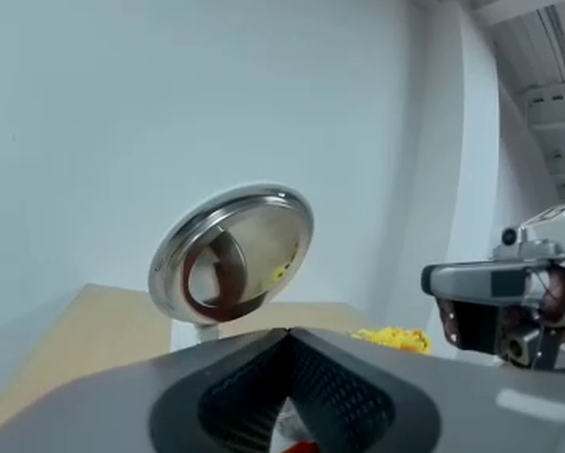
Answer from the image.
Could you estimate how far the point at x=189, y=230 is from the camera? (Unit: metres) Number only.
0.136
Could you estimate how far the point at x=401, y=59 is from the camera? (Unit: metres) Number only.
1.044
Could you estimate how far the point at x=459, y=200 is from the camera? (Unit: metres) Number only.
0.991
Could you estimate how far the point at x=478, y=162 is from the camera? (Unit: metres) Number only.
1.047
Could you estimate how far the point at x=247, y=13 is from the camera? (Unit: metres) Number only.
0.698
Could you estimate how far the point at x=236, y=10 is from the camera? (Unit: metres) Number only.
0.679
